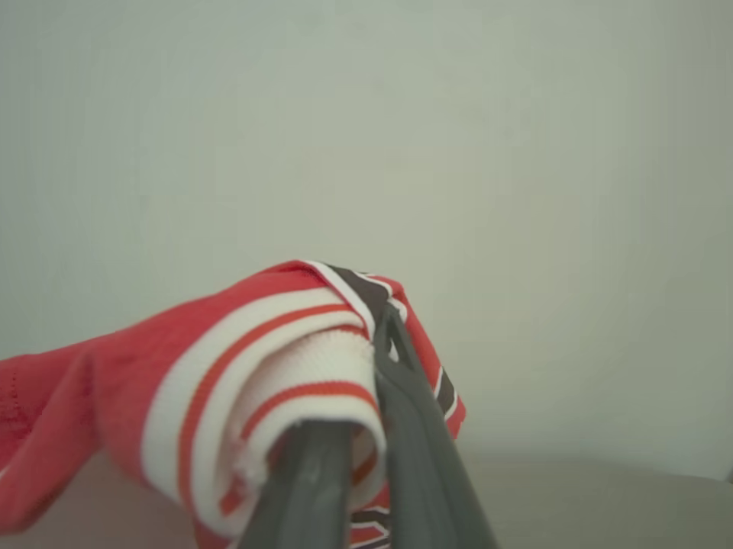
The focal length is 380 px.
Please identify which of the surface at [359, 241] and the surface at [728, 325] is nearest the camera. That would be the surface at [359, 241].
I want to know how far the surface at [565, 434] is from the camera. 698mm or so.
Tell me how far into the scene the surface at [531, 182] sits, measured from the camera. Roughly 566mm from the viewpoint.
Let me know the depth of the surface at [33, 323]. Estimated at 545mm.
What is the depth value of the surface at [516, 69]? That's 513mm.
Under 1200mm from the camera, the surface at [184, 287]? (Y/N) Y
